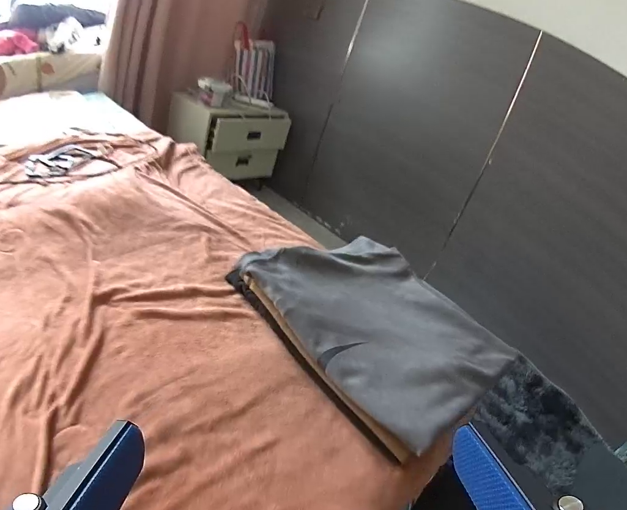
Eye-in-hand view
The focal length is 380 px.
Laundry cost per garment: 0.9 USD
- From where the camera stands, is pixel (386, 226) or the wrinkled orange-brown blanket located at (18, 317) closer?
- The wrinkled orange-brown blanket located at (18, 317), by the look of it.
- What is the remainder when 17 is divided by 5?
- The remainder is 2
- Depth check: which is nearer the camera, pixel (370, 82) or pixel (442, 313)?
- It's pixel (442, 313).
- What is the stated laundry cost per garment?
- The stated laundry cost is 0.9 USD per garment.
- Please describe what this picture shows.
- The picture shows a bedroom in which a stack of folded garments rests on a bed, with a small cabinet with drawers and dark wall panels beyond it and two blue gripper fingers at the lower edge.
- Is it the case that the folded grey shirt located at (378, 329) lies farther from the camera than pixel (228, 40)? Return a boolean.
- false
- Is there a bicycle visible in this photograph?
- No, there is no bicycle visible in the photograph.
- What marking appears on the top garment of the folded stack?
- A dark swoosh logo
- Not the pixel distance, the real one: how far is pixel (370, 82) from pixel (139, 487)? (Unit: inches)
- approx 58.1 inches
